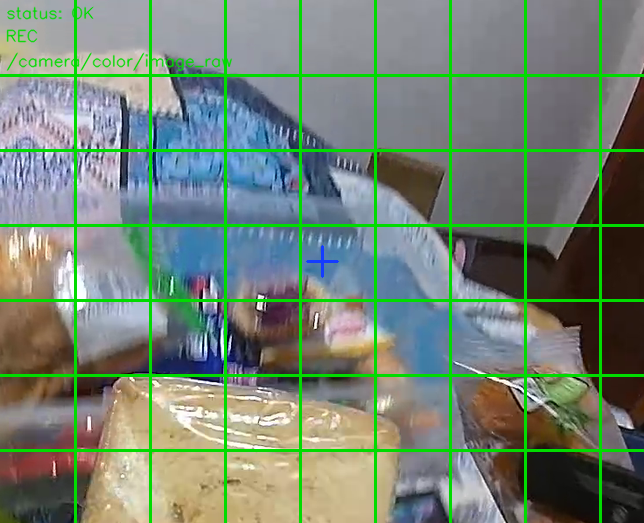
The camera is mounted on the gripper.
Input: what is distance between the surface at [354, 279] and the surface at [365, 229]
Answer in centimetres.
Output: 15.5
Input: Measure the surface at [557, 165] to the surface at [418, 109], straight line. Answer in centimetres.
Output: 74.7
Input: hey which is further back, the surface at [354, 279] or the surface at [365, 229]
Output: surface at [365, 229]
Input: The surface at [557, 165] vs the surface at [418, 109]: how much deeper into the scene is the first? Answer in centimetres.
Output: 36.5
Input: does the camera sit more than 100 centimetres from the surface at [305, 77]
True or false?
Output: True.
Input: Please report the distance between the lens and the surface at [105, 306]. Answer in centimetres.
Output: 18.9
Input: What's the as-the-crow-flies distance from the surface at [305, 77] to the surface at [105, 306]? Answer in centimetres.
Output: 139.9
